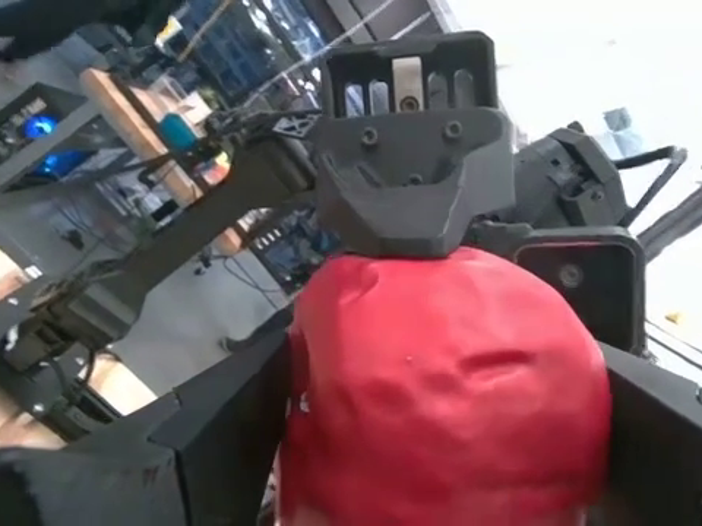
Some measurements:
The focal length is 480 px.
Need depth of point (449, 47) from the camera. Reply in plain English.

Close to 15.1 centimetres.

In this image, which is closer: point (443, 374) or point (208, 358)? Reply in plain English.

Going with point (443, 374).

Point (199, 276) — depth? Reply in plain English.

Around 343.9 centimetres.

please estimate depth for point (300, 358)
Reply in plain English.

Around 8.7 centimetres.

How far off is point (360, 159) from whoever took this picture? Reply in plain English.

The depth is 14.7 centimetres.

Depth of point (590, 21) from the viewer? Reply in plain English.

Depth: 303.0 centimetres.

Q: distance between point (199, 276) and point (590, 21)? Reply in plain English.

Best guess: 318.4 centimetres.

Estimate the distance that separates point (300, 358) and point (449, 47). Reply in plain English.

Around 11.5 centimetres.

